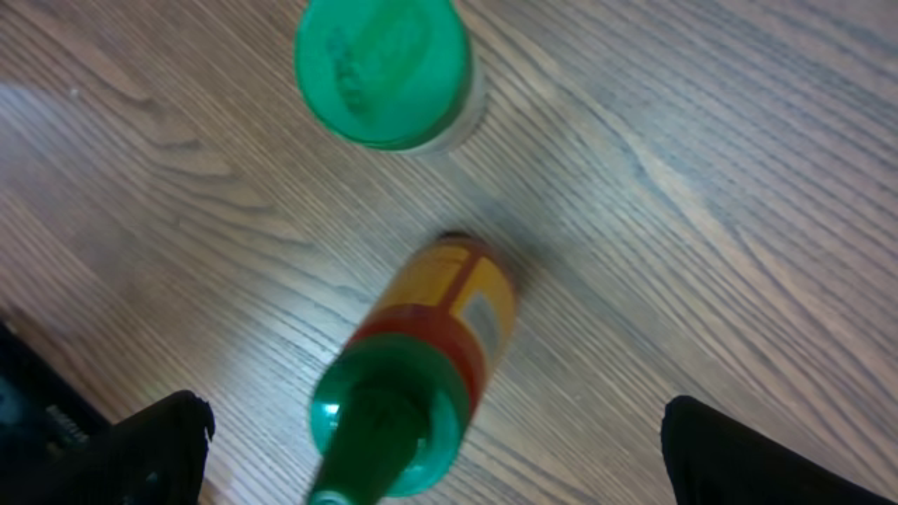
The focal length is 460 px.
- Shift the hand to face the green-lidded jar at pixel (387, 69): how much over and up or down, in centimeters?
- Correction is 2.2 cm left and 6.2 cm up.
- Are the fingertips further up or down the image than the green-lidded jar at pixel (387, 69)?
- In the image, the fingertips appear further down.
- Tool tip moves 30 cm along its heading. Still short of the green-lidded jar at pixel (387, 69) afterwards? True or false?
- False
